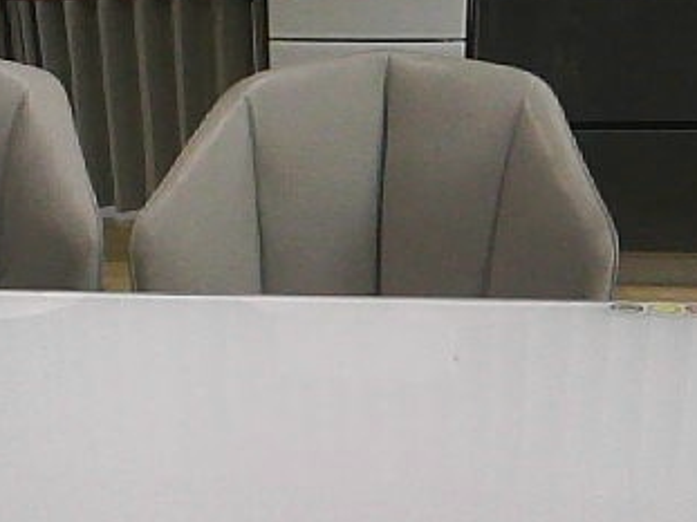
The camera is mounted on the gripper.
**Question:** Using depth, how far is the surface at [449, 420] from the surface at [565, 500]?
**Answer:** 11.2 centimetres

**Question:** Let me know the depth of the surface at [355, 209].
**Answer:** 119.0 centimetres

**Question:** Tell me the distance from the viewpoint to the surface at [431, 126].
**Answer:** 117.2 centimetres

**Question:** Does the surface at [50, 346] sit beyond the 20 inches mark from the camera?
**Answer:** Yes

